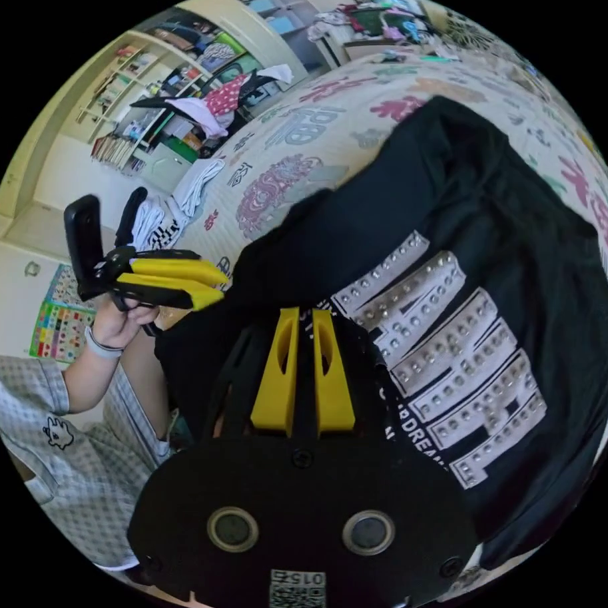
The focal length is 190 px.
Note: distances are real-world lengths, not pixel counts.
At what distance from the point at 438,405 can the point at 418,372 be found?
3.5 cm

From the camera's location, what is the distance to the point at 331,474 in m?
0.038

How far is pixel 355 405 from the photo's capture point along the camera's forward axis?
62 millimetres

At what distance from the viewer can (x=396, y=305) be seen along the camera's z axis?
15.1 cm

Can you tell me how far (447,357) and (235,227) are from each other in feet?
1.125

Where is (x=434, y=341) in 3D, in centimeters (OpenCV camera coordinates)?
(10.7, 3.0, 12.9)

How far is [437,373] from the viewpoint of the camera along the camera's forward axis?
122 mm

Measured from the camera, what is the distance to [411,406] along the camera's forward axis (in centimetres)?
12.6

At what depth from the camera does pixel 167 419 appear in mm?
366

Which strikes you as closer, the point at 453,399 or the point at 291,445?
the point at 291,445

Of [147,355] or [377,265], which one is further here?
[147,355]

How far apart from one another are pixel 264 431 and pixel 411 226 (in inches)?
7.45

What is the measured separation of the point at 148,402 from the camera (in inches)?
12.93

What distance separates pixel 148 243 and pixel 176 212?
11.3 centimetres

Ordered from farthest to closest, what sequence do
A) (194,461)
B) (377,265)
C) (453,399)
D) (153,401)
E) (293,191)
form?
(153,401), (293,191), (377,265), (453,399), (194,461)

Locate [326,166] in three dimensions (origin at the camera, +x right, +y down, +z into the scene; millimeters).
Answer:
(32, -203, 233)

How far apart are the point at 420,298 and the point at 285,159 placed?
1.055ft

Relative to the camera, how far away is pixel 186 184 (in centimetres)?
44.2

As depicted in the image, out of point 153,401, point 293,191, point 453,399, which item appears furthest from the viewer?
point 153,401

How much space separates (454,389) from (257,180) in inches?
16.33

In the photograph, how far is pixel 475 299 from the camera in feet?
0.386

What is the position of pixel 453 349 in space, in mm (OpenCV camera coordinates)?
(121, 36, 120)

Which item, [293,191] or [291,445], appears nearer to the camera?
[291,445]
